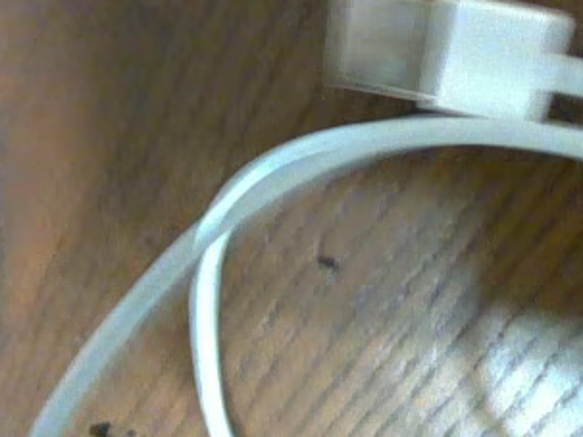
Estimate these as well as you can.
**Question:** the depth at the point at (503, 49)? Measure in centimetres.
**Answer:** 7.7 cm

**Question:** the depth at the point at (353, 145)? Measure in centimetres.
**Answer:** 9.0 cm

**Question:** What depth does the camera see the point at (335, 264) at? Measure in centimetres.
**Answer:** 9.8 cm

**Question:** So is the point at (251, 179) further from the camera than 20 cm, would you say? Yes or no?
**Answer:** No

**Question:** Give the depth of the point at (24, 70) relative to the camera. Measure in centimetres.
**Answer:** 10.5 cm

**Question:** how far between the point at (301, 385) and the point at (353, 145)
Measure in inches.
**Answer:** 1.8 in

